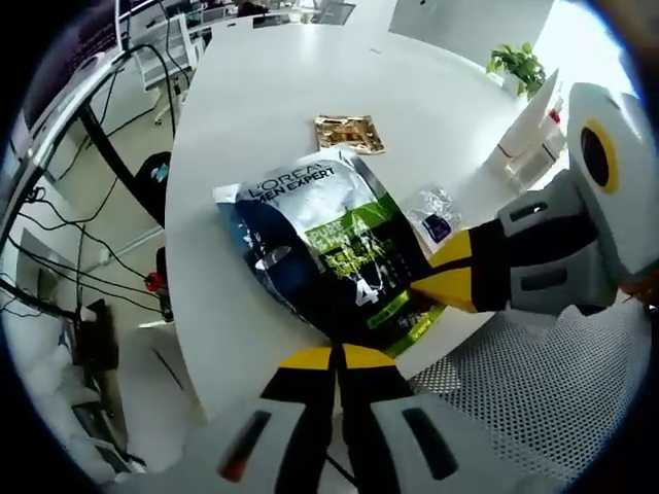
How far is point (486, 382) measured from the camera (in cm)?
11.6

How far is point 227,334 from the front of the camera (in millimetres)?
118

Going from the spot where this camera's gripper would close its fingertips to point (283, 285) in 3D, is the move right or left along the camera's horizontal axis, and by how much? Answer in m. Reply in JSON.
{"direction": "left", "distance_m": 0.028}

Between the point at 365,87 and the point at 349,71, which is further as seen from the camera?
the point at 349,71

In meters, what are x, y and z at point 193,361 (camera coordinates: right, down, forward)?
(-0.093, 0.076, 0.107)

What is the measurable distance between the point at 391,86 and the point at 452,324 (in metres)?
0.348

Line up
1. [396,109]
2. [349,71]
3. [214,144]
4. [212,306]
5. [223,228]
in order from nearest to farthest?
1. [212,306]
2. [223,228]
3. [214,144]
4. [396,109]
5. [349,71]

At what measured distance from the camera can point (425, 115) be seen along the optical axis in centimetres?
24.5

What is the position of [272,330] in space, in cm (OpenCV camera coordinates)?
(-3.7, 5.2, 12.3)

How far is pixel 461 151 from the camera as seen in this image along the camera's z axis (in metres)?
0.221

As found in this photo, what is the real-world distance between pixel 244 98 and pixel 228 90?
0.055 m

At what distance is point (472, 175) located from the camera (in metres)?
0.205

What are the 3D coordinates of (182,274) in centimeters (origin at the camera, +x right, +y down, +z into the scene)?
(-10.8, 2.0, 12.9)

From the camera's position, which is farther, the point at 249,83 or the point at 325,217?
the point at 249,83

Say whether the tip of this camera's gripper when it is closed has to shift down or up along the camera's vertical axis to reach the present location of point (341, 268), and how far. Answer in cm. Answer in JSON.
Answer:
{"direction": "up", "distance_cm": 3.8}

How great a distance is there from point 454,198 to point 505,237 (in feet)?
0.327

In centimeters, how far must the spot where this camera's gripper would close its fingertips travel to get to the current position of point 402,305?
4.8

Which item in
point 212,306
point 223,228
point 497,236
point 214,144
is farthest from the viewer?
point 214,144

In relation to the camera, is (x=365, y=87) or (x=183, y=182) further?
(x=365, y=87)

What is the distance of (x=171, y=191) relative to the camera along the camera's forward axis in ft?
0.505

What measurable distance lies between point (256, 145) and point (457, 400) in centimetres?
27.8

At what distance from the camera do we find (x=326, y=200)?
0.151 metres

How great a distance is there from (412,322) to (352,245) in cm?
6.3

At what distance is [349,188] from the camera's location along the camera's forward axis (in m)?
0.157

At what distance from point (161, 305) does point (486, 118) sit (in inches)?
48.80

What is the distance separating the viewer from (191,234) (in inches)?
5.56

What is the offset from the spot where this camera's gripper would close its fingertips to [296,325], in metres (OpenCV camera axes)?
(-0.020, -0.002, 0.002)
